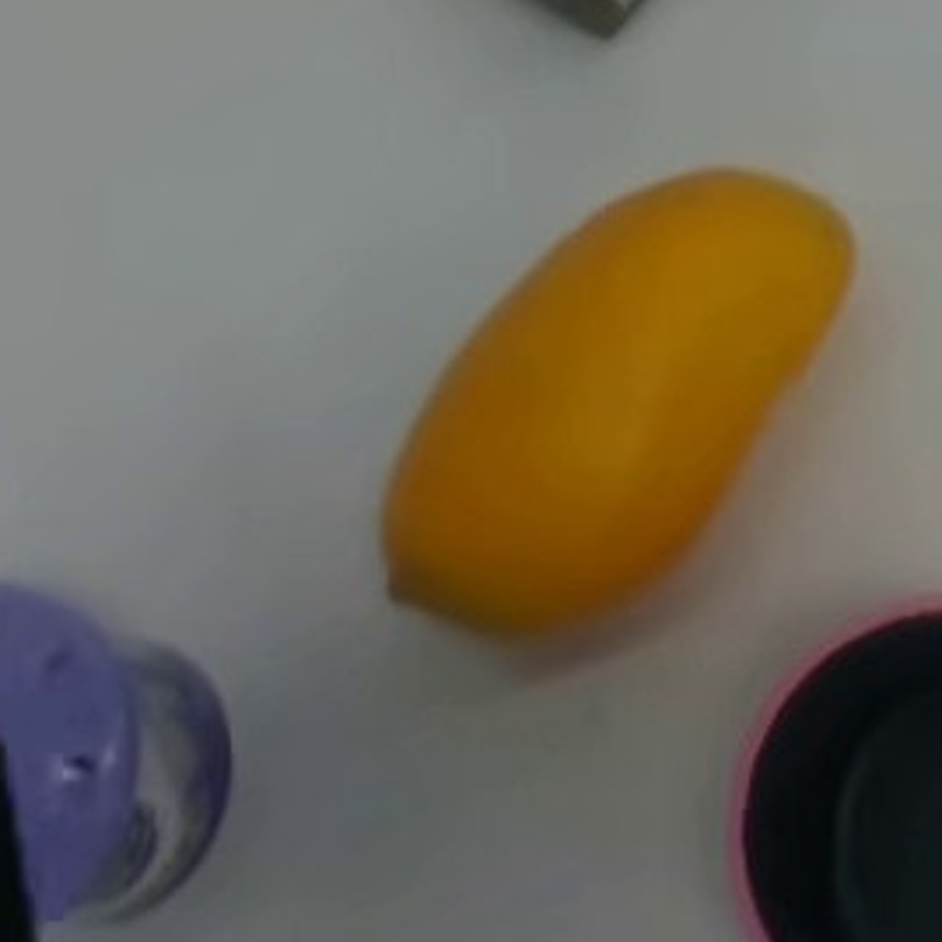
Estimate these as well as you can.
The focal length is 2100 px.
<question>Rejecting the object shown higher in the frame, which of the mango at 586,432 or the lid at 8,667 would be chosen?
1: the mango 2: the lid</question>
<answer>2</answer>
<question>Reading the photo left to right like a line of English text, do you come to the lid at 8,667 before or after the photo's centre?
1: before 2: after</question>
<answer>1</answer>
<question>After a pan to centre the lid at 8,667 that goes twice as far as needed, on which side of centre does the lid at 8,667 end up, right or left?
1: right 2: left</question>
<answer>1</answer>
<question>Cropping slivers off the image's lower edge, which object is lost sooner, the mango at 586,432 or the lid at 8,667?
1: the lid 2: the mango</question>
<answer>1</answer>
